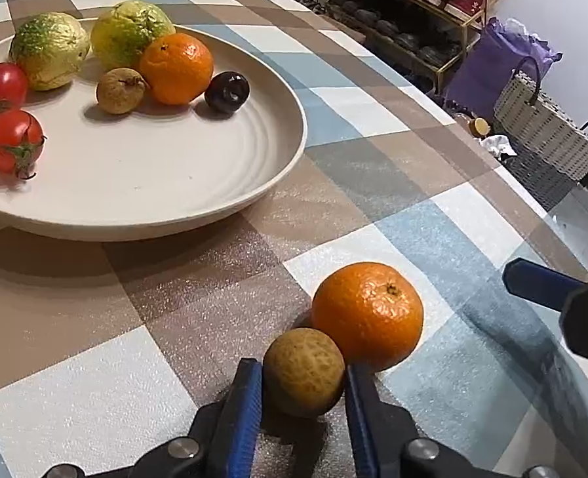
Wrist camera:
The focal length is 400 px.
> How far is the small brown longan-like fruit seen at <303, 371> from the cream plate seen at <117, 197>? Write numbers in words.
eleven centimetres
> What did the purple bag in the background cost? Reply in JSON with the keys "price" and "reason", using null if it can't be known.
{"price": null, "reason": "A photo can't show what the bag cost."}
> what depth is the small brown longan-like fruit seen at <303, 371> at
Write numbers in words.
eleven centimetres
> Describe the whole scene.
A gripper with dark fingers is at a small round brown fruit, next to an orange on a table with a checked cover in brown, white and blue. A cream plate nearby holds red tomatoes, an orange, a small brown fruit, a dark round fruit and two yellow-green items. In the background are a purple bag, a woven basket and a shelf.
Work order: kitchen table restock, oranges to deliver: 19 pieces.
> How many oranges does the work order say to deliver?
The work order says to deliver 19 pieces.
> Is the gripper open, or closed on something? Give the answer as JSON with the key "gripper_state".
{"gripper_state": "closed on something"}
